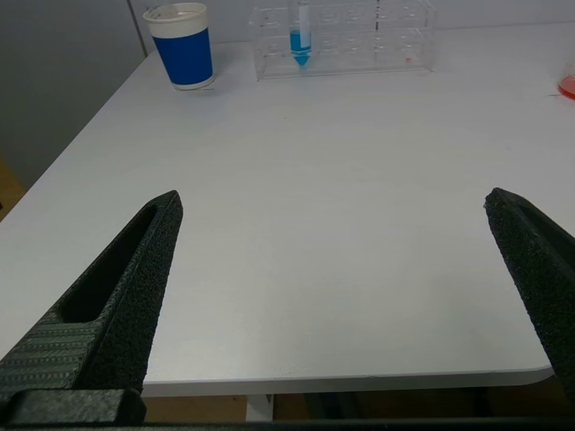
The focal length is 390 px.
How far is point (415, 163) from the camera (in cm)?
35.4
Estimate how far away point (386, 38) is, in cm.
59.3
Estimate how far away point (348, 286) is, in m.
0.26
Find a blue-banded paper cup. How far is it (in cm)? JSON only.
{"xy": [177, 21], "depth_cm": 45.6}
